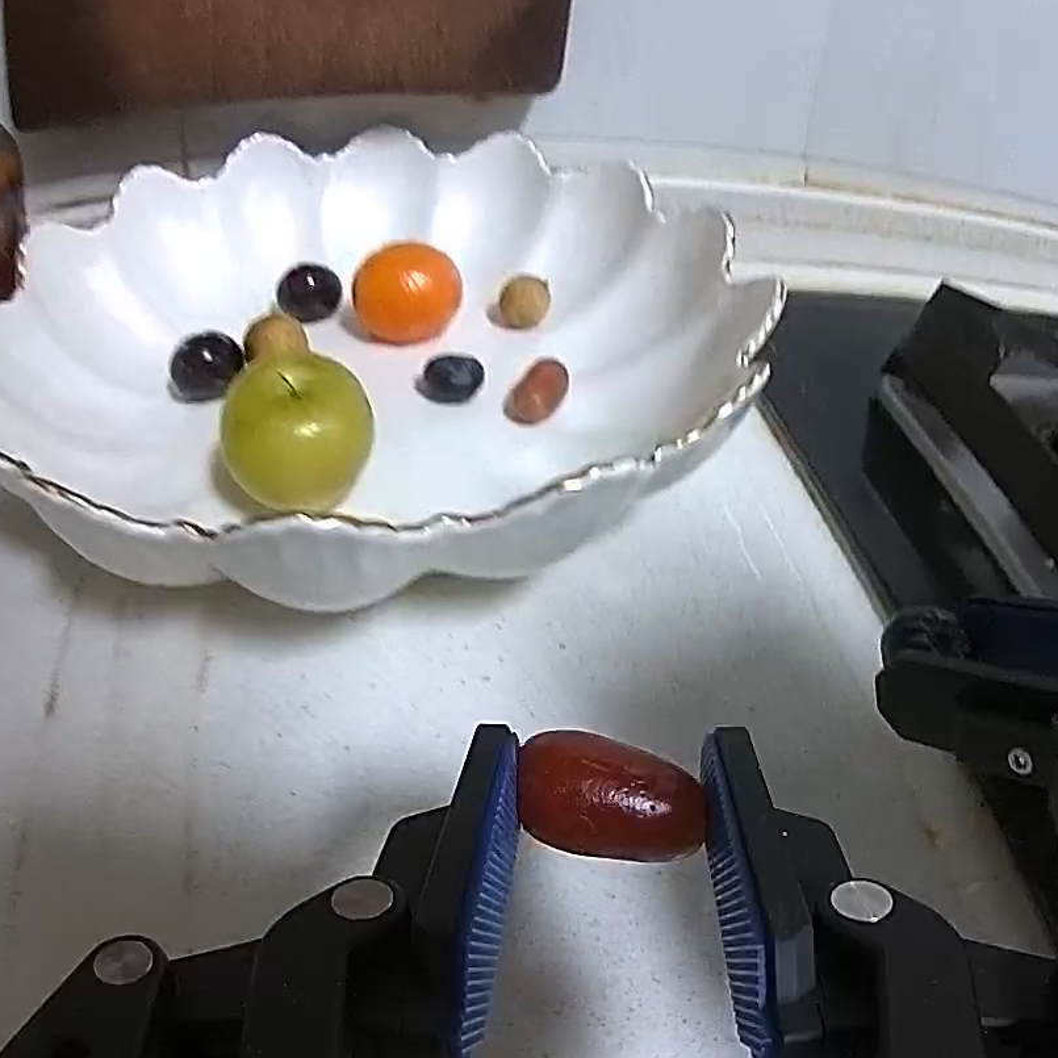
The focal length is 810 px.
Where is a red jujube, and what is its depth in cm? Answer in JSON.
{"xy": [610, 811], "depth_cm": 11.2}
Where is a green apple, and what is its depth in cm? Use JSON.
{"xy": [295, 430], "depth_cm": 21.1}
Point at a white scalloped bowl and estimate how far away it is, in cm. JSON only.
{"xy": [621, 467], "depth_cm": 17.3}
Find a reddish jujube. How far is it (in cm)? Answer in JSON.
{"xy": [538, 391], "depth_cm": 28.0}
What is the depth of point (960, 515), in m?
0.286
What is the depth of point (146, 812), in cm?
17.0
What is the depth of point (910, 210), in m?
0.434
